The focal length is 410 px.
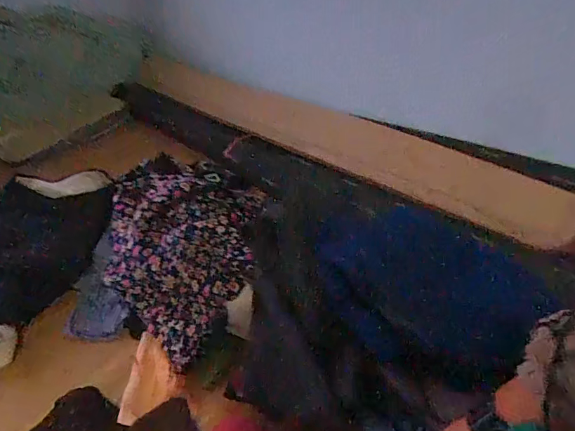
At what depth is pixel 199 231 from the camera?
83.7 centimetres

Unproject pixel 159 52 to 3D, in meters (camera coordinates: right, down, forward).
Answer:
(-0.311, -0.392, 0.998)

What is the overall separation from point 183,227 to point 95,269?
26.0 cm

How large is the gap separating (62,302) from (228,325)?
1.237 ft

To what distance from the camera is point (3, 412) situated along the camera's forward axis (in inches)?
31.61

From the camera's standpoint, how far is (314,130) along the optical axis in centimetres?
117.8

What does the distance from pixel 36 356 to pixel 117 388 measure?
0.195 meters

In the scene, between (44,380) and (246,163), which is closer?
(44,380)

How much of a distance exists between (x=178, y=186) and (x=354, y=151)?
520 mm

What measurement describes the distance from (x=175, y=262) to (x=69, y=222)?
1.019 ft

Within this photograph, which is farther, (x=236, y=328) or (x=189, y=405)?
(x=236, y=328)

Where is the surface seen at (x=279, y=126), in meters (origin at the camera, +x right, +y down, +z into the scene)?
(-0.023, -0.263, 1.208)

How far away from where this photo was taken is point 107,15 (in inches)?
35.87

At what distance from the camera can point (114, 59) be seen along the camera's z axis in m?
1.059

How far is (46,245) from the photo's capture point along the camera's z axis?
0.909 m

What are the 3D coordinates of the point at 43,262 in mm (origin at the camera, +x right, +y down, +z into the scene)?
(-531, 103, 903)

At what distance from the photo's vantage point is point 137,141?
1269 millimetres

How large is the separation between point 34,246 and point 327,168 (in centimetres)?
79.8

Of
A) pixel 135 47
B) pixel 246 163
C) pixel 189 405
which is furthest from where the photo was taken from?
pixel 246 163

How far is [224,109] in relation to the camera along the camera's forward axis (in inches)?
47.69

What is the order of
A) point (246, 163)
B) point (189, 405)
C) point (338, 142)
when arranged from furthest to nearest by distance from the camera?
point (246, 163) > point (338, 142) > point (189, 405)

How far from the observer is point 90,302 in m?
0.908

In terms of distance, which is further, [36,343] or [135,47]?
[135,47]
